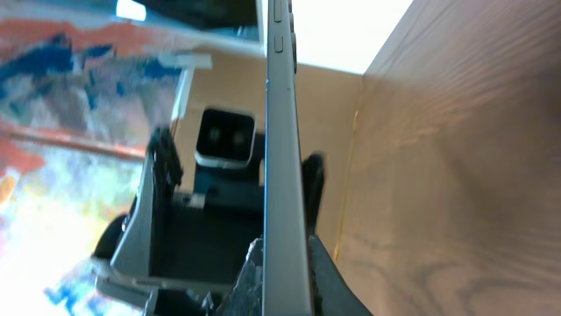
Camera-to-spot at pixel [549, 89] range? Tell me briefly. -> Close to 25.1 centimeters.
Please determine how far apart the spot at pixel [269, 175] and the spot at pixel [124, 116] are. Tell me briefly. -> Close to 98.4 centimeters.
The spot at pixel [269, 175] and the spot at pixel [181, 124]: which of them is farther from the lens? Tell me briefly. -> The spot at pixel [181, 124], I'd say.
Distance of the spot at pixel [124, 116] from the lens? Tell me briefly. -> I'd say 92.0 centimeters.
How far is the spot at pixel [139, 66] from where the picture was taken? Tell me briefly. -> About 93.3 centimeters from the camera.
